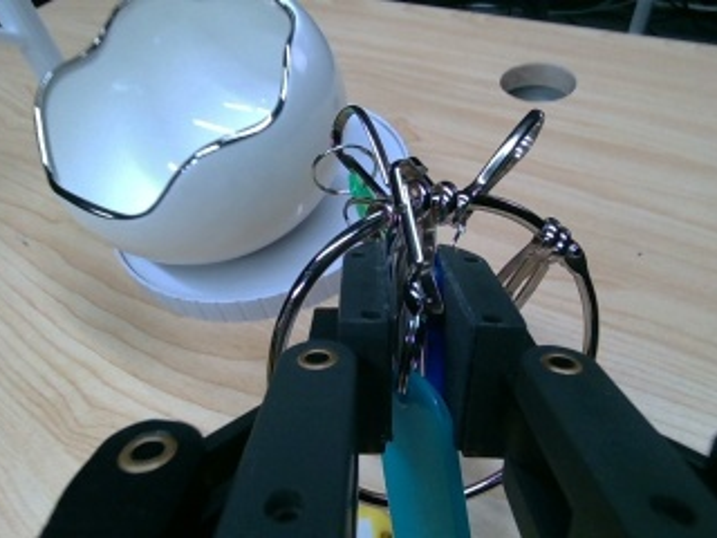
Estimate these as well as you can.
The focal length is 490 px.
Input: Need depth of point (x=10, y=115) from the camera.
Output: That's 0.393 metres.
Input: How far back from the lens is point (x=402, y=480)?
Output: 0.088 metres or so.
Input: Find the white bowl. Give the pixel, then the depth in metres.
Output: (x=175, y=124), 0.260 metres
